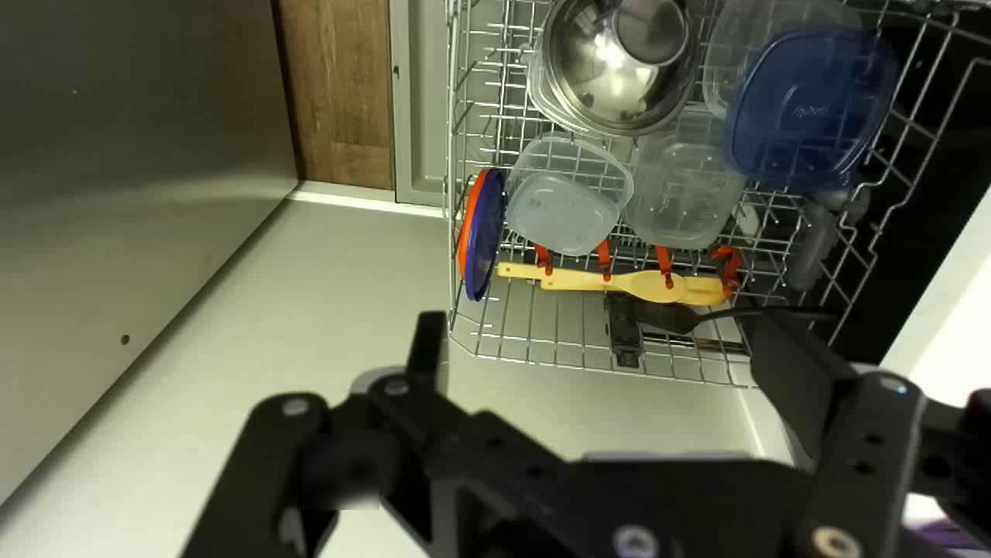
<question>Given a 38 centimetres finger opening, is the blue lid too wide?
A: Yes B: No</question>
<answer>B</answer>
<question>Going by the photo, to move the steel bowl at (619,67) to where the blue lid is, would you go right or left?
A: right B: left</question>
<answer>A</answer>
